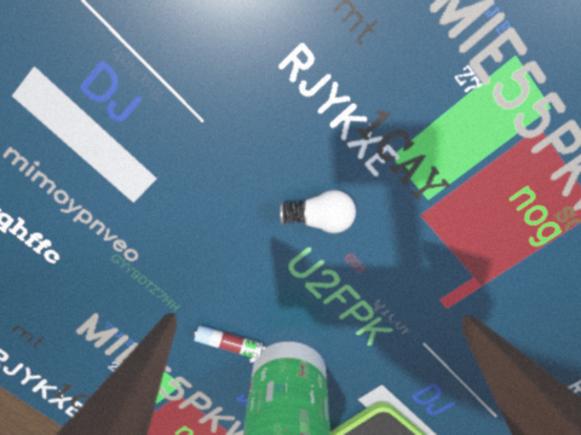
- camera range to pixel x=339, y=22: 199 mm.
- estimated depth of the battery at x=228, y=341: 269 mm.
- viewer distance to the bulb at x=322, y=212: 217 mm.
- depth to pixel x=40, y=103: 218 mm.
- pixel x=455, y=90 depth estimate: 210 mm.
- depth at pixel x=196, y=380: 295 mm.
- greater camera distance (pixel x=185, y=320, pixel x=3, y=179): Pixel x=185, y=320.
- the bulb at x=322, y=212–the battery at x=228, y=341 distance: 115 mm.
